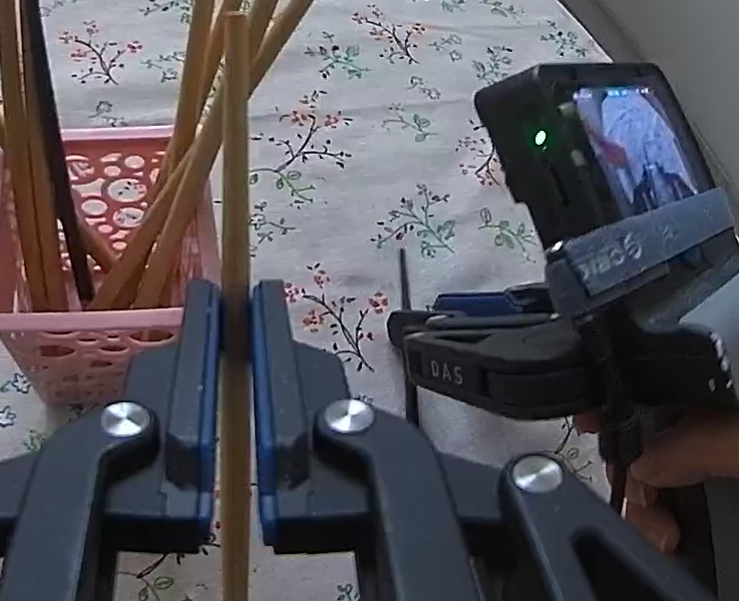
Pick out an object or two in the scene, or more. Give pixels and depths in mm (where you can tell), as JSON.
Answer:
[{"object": "pink perforated basket", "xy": [22, 315]}, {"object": "wooden chopstick", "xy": [233, 216], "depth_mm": 121}, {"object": "floral tablecloth", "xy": [361, 16], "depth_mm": 398}]

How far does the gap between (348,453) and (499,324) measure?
0.14m

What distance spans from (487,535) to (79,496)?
0.166 feet

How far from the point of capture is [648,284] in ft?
0.51

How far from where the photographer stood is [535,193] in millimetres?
173

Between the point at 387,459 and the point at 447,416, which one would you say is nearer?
the point at 387,459

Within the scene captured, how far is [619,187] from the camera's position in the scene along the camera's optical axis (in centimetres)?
16.1

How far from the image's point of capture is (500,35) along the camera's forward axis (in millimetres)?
432

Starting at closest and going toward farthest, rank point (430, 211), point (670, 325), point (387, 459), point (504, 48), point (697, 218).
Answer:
point (387, 459)
point (670, 325)
point (697, 218)
point (430, 211)
point (504, 48)

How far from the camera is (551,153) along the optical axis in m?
0.17

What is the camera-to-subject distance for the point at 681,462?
146 mm

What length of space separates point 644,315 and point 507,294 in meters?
0.13

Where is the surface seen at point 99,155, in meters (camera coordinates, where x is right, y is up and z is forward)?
(-0.095, 0.050, 0.198)

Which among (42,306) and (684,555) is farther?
(42,306)

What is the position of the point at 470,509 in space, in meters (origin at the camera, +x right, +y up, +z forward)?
(0.014, -0.028, 0.078)

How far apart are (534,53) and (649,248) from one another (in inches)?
12.96

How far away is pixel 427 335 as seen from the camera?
221 millimetres

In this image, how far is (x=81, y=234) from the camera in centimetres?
20.4
